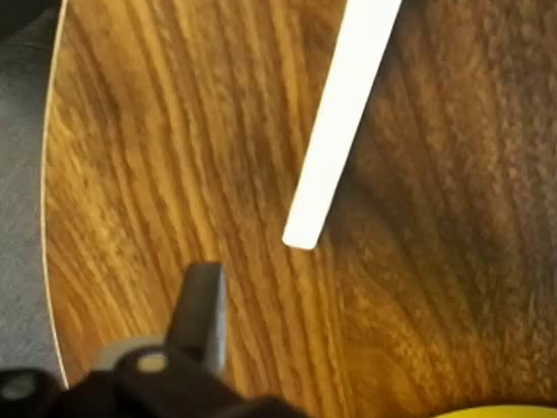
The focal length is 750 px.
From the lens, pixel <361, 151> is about 22.4 centimeters away.
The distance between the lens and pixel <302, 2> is 20.0 centimeters.
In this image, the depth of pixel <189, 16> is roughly 20.5 centimeters.
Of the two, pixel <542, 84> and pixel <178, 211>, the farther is pixel <178, 211>.
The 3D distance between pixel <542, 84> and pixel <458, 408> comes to 13.2 centimeters.
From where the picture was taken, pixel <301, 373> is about 27.8 centimeters away.
